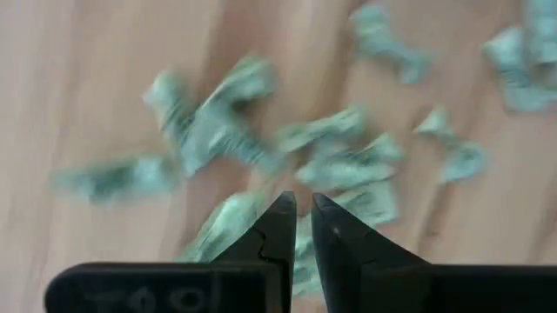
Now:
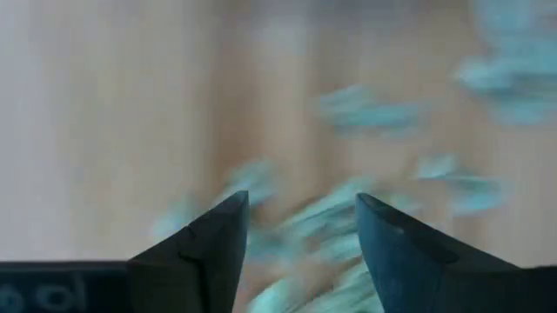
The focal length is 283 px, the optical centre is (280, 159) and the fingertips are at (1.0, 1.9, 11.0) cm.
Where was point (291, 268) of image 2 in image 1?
[271, 180]
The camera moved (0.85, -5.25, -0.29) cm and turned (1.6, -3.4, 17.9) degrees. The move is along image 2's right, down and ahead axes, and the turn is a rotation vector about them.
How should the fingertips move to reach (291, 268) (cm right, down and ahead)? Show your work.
Same point in image 1: (271, 180)
Lens distortion: small
Without the rotation = (271, 180) rotated by (-1.6, 3.4, -17.9) degrees = (296, 187)
Parallax in y = 187 - 268 = -81 px
Pixels from centre = 187 - 159 = 28 px
Depth = (focal length * move down - pixels from centre * move ahead) / parallax = (283 * (-5.25) - 28 * (-0.29)) / (-81) = (-1485.75 - (-8.12)) / (-81) = -1477.63 / (-81) = 18.2 cm
Right of the camera = (x - centre x) * depth / focal length = (291 - 280) * 18.2 / 283 = 0.7 cm
Down from the camera = (y - centre y) * depth / focal length = (268 - 159) * 18.2 / 283 = 7.0 cm
From the fingertips = (right, down, depth) - fingertips = (0.7, 7.0, 18.2) - (1.0, 1.9, 11.0) = (-0.3, 5.1, 7.2) cm
Between the fingers? no
